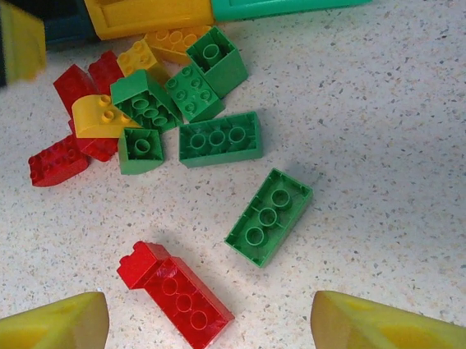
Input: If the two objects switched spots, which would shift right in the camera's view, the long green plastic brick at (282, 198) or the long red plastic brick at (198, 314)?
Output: The long red plastic brick
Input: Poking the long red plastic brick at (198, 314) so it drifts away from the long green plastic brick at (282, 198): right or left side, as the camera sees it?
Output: Right
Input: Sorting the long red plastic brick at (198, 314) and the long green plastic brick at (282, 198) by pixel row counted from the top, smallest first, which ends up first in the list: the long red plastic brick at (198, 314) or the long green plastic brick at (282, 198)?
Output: The long green plastic brick
